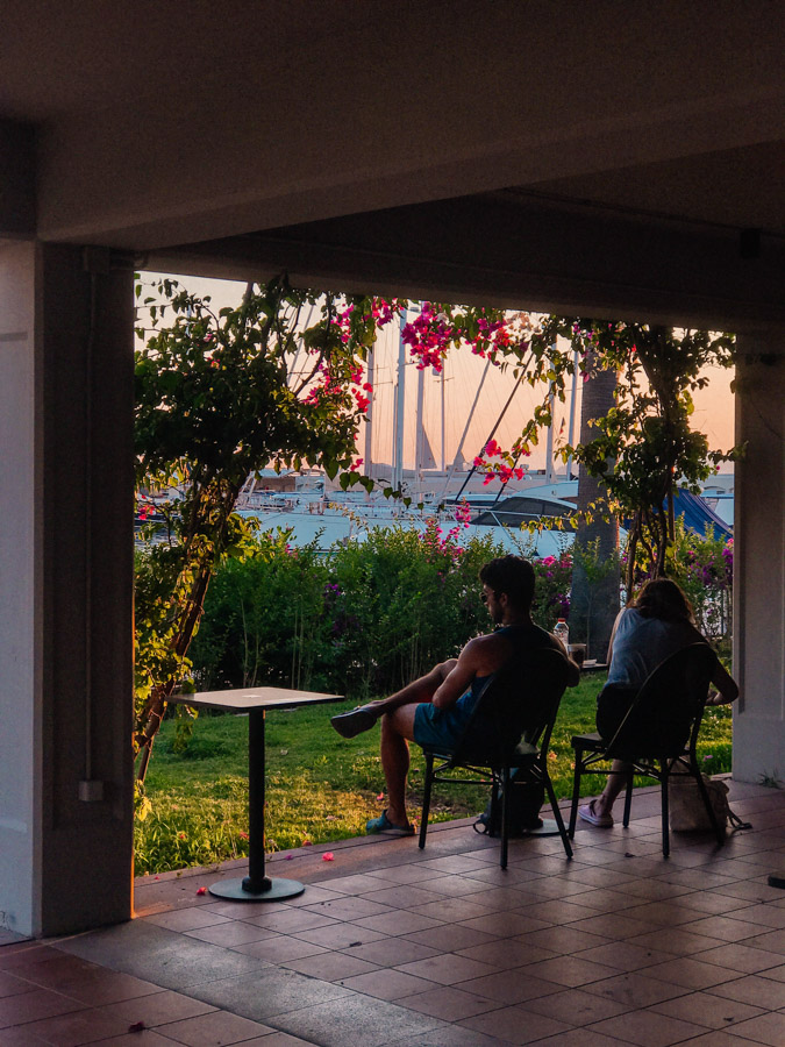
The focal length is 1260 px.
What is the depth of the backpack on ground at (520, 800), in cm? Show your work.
Edge pixels: (474, 823), (542, 823)
Real size ≈ 31.4 cm
Size in the image = 542 − 474 = 68 px
Depth = focal length × real size / size in the image = 1260 × 31.4 / 68 = 581.8 cm
